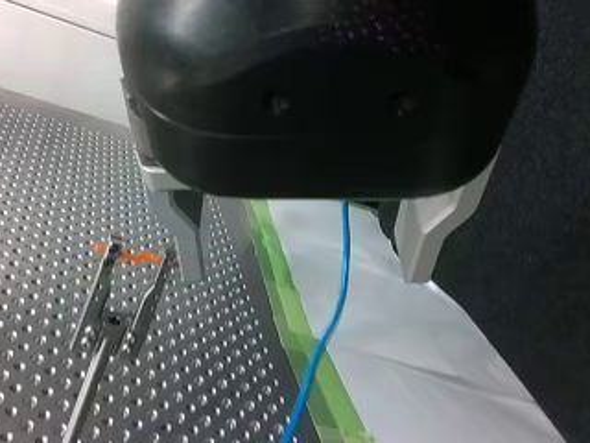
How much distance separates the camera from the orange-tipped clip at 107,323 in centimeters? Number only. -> 25.7
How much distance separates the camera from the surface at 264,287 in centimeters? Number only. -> 60.5
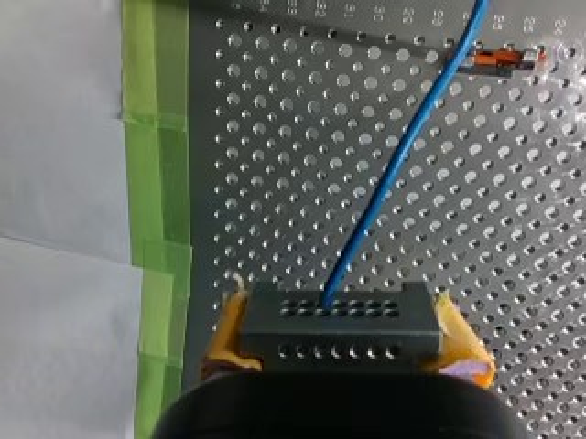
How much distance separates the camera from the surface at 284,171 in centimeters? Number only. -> 42.1
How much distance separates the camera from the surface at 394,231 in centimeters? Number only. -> 42.2
